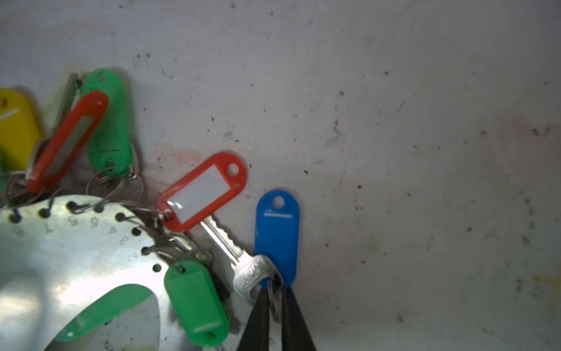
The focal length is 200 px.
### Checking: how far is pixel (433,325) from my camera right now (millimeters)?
102 millimeters

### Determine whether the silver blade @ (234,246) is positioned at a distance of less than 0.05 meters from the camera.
nope

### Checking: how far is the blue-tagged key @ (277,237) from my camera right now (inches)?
3.9 inches

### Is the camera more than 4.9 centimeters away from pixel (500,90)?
yep

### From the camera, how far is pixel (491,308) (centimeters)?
10.1 centimeters

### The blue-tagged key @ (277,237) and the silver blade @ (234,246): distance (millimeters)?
23 millimeters

